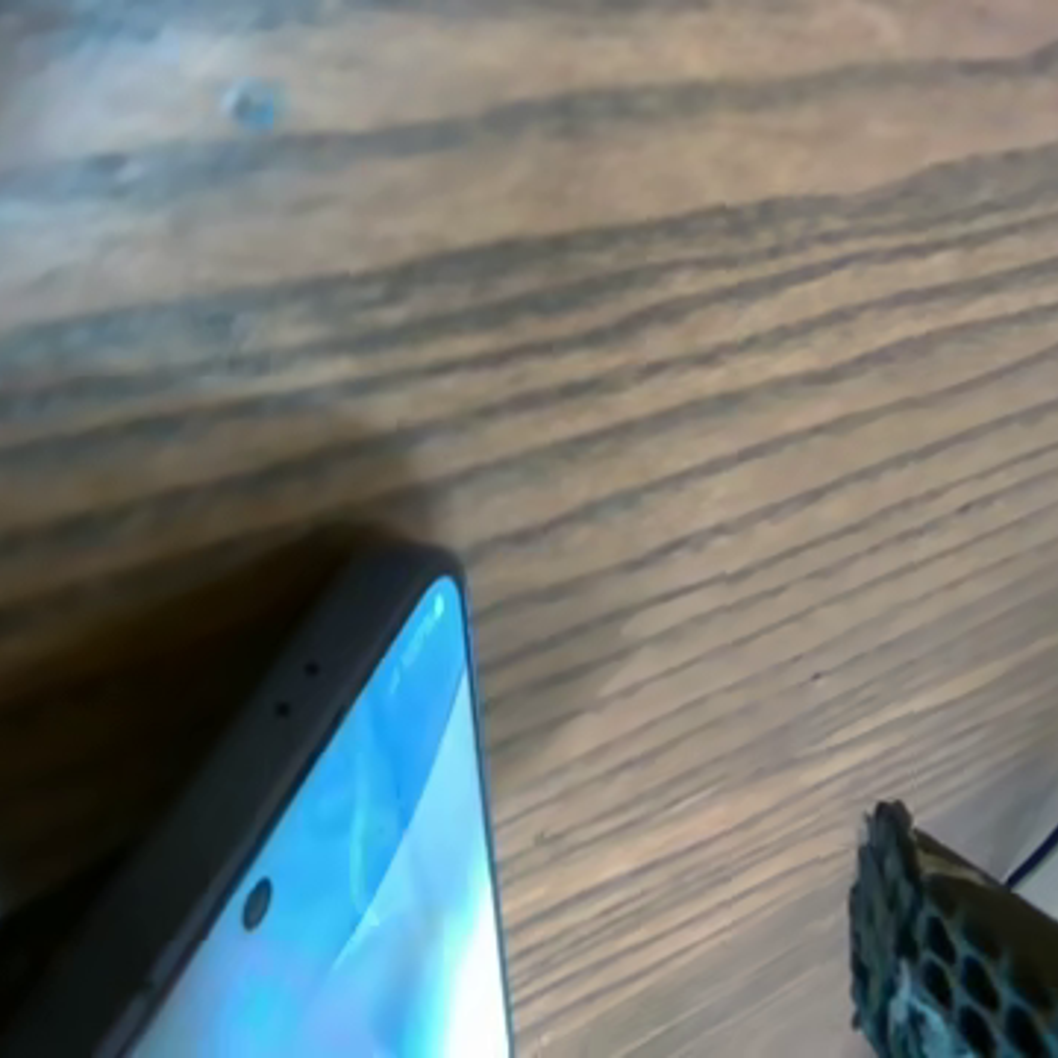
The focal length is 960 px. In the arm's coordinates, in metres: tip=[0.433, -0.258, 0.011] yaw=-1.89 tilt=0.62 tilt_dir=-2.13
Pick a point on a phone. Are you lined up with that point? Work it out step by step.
Phone: at (324, 956)
Where the gripper would land if lowered vertically: (482, 808)
Offset right in the picture ≈ -0.022 m
Offset up in the picture ≈ 0.005 m, ignoring height (the point only appears below the landing spot because of the viewpoint)
Picture right, in the arm's axes = (cos(yaw), sin(yaw)) = (cos(-1.89), sin(-1.89)) = (-0.314, -0.949)
Picture up, in the arm's axes = (-sin(yaw), cos(yaw)) = (0.949, -0.314)
Move = offset right × picture right + offset up × picture up = -0.022 × (-0.314, -0.949) + 0.005 × (0.949, -0.314) = (0.012, 0.019) m
Goal = tip + move = (0.433, -0.258) + (0.012, 0.019) = (0.445, -0.239) m
Length of the move = √(0.012² + 0.019²) = 0.022 m
Lined up (within 0.02 m)? 0.022 ≥ 0.02, so no
